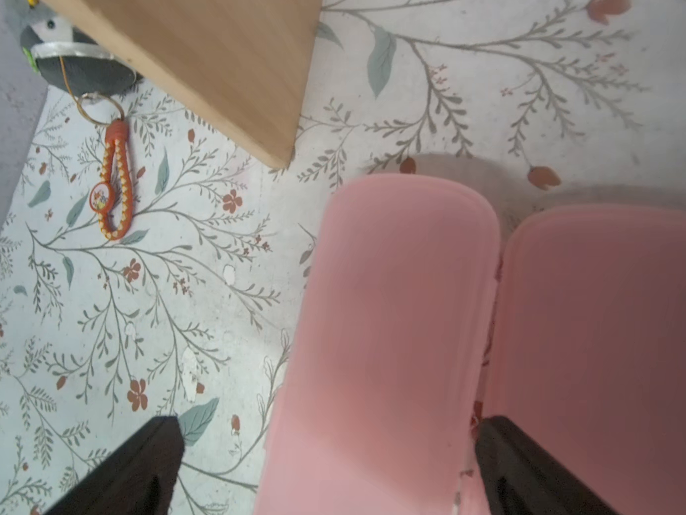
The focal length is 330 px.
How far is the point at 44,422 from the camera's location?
0.232 meters

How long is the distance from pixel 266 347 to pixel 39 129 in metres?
0.325

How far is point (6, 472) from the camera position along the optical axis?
23.8cm

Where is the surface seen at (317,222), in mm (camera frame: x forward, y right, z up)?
(177, -14, 18)

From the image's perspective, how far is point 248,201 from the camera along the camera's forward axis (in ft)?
0.648

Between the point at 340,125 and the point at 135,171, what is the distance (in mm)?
166

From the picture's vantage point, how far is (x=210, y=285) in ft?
0.647

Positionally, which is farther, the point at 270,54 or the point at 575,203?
the point at 270,54

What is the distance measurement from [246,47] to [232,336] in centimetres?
13.7

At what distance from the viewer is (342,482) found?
5.97 inches

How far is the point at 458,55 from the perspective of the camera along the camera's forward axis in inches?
6.45

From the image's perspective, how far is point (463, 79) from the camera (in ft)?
0.528

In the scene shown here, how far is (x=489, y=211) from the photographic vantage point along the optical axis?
14.5 centimetres

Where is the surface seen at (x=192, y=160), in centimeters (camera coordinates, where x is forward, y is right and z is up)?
(22.0, -10.3, 6.1)

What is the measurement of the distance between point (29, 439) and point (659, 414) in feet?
1.184

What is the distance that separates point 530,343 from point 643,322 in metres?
0.036

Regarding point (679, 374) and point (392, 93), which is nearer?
point (679, 374)

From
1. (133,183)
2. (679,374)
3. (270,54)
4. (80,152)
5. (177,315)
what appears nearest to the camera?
(679,374)

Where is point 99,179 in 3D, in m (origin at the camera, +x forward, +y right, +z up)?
(0.256, -0.196, 0.058)

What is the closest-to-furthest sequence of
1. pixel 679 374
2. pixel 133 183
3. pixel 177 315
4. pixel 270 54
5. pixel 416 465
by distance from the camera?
pixel 679 374 < pixel 416 465 < pixel 270 54 < pixel 177 315 < pixel 133 183

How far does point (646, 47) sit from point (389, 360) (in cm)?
15.8

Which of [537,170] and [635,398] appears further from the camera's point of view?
[537,170]

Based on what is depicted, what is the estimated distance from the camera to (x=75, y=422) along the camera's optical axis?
22.1 centimetres
